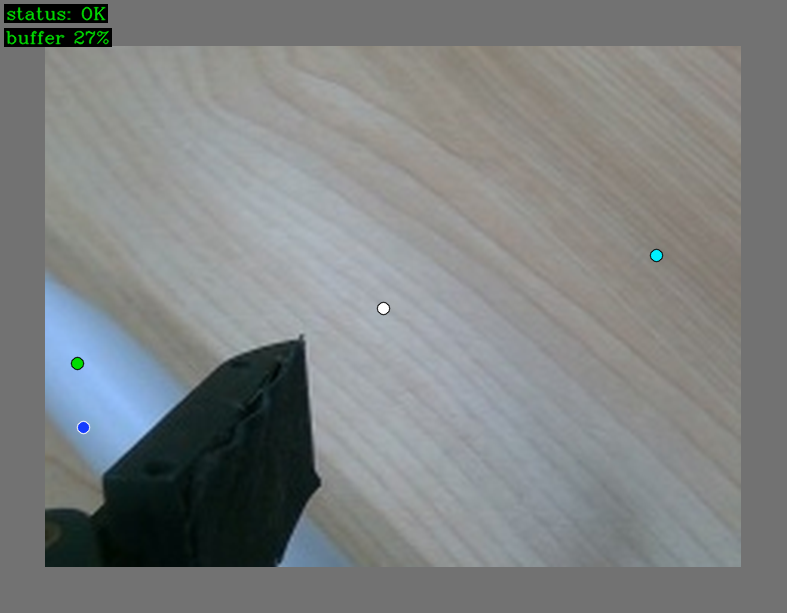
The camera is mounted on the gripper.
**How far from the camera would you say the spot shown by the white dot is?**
about 176 mm

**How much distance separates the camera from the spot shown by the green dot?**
about 156 mm

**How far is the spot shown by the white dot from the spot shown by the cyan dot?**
about 75 mm

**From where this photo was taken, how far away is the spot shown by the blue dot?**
about 152 mm

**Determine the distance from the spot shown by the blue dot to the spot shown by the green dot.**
about 14 mm

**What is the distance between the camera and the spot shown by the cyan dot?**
about 175 mm

